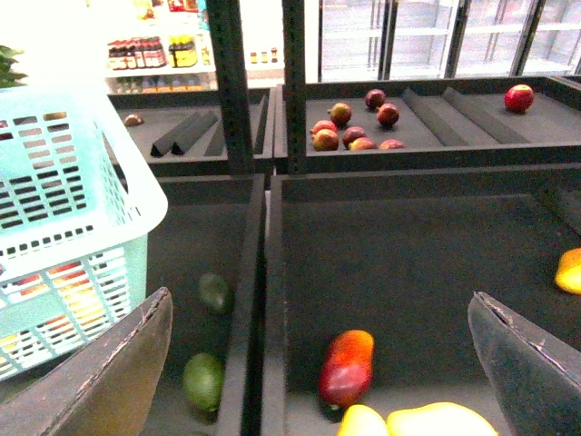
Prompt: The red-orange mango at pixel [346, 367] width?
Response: Maybe 6.4 centimetres.

